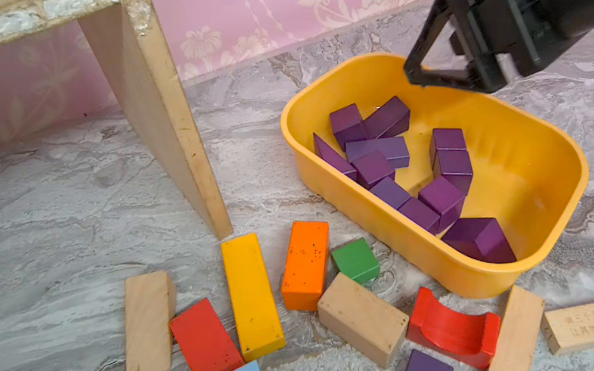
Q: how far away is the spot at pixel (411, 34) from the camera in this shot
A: About 544 mm.
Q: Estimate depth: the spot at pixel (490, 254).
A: About 298 mm.
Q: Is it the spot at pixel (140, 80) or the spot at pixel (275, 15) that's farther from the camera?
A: The spot at pixel (275, 15).
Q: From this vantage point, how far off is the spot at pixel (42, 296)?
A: About 356 mm.
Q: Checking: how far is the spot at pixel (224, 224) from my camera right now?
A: About 356 mm.
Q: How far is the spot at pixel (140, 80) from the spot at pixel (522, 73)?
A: About 236 mm.
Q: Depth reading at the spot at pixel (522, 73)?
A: About 201 mm.
